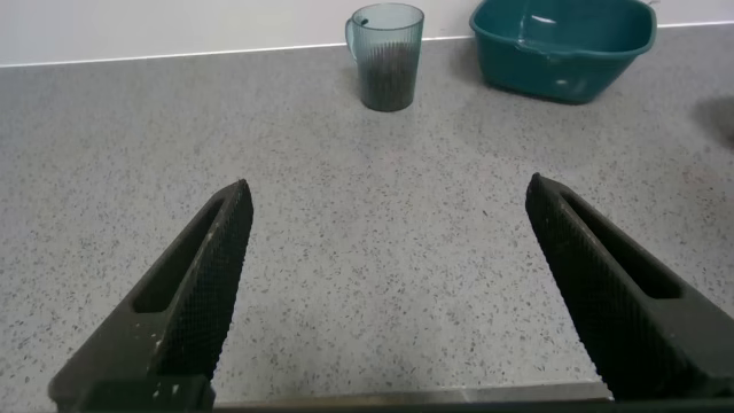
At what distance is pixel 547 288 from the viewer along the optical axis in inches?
11.58

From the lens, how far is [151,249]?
343mm
